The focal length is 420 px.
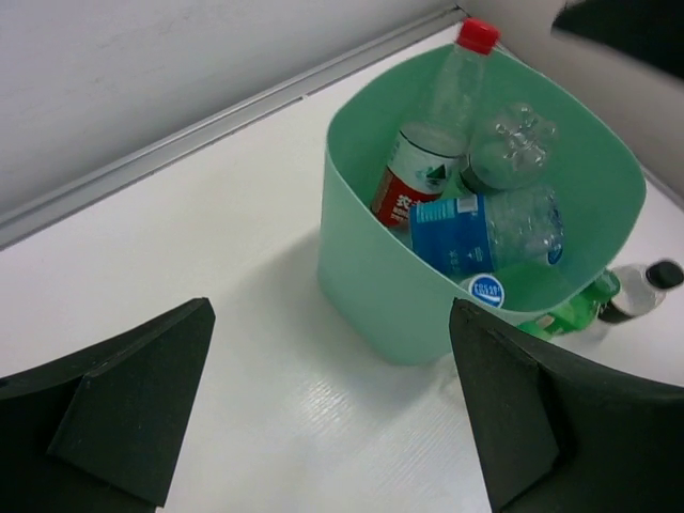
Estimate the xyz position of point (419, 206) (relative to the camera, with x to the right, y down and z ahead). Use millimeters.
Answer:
(65, -45, 373)

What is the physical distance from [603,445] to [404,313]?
281mm

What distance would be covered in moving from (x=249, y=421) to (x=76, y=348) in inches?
7.99

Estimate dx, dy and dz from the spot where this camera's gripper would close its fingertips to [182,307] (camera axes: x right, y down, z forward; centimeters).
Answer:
(-4.7, -0.2, -1.3)

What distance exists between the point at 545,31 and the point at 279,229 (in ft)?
2.056

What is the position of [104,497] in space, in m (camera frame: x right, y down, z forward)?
(-0.050, 0.050, 0.086)

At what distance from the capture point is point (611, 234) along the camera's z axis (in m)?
0.319

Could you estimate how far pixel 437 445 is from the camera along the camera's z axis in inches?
18.15

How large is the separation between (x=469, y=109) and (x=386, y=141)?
0.078 meters

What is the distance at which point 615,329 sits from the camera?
555 millimetres

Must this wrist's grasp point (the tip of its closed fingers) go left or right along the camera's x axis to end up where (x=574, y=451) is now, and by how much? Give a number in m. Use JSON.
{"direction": "right", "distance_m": 0.044}

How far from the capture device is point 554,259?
354 mm

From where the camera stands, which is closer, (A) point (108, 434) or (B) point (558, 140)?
(A) point (108, 434)

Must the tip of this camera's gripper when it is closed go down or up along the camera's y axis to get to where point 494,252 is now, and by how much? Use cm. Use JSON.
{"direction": "up", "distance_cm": 2.2}

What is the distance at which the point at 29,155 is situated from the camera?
19.62 inches

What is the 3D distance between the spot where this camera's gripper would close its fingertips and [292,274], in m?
0.376

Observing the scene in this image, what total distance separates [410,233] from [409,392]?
207mm

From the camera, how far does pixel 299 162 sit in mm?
594

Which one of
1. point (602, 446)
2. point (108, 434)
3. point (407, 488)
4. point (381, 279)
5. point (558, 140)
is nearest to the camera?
point (602, 446)

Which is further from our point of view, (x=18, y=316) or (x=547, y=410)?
(x=18, y=316)

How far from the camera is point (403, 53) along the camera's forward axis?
0.731 meters

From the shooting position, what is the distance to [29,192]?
1.742 feet

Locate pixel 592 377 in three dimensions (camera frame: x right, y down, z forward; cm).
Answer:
(4.6, 2.2, 7.7)

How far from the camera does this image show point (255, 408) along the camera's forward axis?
449mm

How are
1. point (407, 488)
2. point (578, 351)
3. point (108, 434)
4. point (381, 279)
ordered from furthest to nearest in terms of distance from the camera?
point (578, 351)
point (407, 488)
point (381, 279)
point (108, 434)

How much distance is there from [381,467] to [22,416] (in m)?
0.437

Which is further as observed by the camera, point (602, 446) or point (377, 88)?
point (377, 88)
